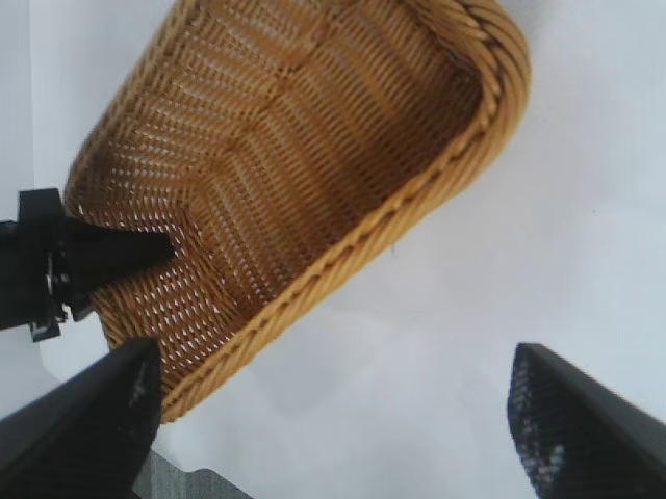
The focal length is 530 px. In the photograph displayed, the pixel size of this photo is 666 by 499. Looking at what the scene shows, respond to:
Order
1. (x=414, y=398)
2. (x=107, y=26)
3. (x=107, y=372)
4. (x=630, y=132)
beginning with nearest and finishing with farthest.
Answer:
1. (x=107, y=372)
2. (x=630, y=132)
3. (x=414, y=398)
4. (x=107, y=26)

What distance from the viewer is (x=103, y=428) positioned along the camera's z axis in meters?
0.094

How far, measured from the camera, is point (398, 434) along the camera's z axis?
1.075ft

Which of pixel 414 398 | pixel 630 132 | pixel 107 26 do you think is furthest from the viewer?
pixel 107 26

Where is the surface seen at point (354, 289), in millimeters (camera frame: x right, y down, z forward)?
(7, 32, 339)

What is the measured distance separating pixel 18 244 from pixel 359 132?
0.654 feet

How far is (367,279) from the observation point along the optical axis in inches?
13.07

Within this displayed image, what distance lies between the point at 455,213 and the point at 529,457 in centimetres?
18.8

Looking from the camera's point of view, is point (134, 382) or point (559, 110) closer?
point (134, 382)

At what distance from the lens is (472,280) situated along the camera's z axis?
0.939 ft

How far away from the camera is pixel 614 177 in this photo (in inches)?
9.46

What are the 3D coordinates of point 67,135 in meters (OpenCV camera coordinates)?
(-0.302, -0.113, 0.586)

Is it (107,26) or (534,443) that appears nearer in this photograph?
(534,443)

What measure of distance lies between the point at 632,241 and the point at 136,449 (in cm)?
21.7

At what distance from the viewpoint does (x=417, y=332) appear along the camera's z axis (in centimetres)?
31.1

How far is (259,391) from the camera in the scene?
0.410 metres

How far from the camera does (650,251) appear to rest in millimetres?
234

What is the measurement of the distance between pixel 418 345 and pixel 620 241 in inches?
4.81

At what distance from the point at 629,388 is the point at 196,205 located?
29.3cm

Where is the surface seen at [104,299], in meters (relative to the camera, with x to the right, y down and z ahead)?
(-0.151, 0.039, 0.339)

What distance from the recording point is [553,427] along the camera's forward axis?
102mm

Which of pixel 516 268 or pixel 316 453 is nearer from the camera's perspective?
pixel 516 268

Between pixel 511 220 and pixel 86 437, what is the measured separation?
226 millimetres
